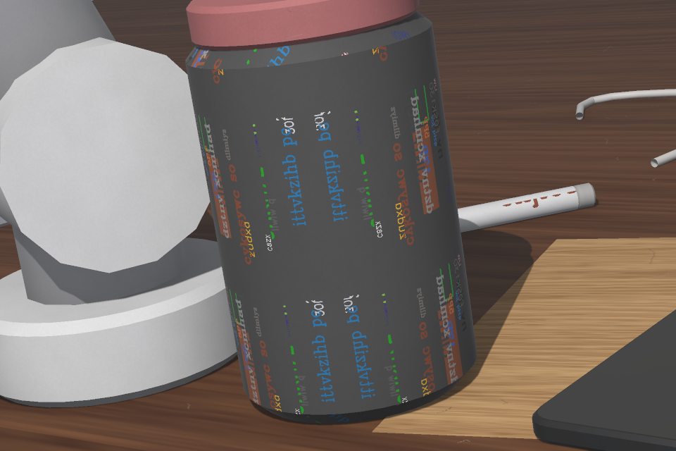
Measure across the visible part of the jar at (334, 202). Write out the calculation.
Physical size ~ 8.5 cm
Opposite edges: (213, 219), (453, 186)
Size in the image = sqrt((453 - 213)**2 + (219 - 186)**2) = 242 px
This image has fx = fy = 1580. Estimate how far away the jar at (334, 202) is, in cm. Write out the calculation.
Depth = focal length * physical size / size in the image = 1580 * 8.5 / 242 = 55.5 cm
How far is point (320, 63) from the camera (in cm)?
51.5
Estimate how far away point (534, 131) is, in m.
0.947
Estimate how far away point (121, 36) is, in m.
1.658
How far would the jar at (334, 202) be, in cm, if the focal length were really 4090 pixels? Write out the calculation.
Depth = focal length * physical size / size in the image = 4090 * 8.5 / 242 = 143.7 cm
